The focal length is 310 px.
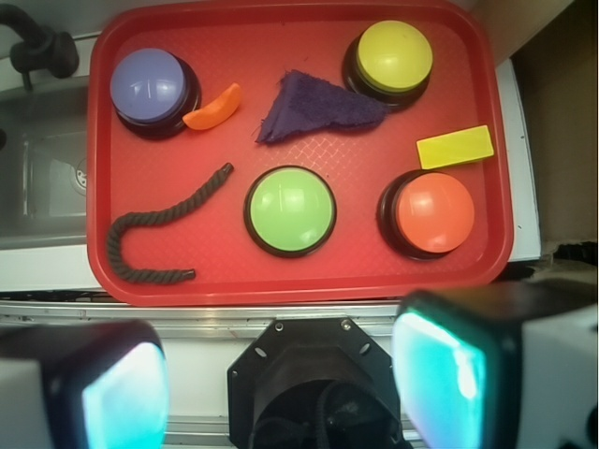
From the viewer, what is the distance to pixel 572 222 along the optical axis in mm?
283

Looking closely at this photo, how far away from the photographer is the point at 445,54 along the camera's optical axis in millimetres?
319

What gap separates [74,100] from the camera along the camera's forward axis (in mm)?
313

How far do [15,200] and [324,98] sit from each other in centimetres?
33.8

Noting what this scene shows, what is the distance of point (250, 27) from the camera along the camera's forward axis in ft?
1.047

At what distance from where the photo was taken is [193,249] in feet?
0.985

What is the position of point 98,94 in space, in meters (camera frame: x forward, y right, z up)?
(0.304, -0.191, 0.139)

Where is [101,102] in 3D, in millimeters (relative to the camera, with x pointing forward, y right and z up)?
(305, -188, 130)

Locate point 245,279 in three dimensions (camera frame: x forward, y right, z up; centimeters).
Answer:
(29.9, -3.8, -4.8)

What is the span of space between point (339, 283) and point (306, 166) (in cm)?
12.0

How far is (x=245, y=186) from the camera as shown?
1.002 feet

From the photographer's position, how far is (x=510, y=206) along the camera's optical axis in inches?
11.75

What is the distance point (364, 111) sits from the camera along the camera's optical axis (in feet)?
0.957

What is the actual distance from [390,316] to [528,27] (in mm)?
296

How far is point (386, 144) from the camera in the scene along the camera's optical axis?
31.0cm

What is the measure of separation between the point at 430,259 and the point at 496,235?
75 millimetres

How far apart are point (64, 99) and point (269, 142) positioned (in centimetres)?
22.8

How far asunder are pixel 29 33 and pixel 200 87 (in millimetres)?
181
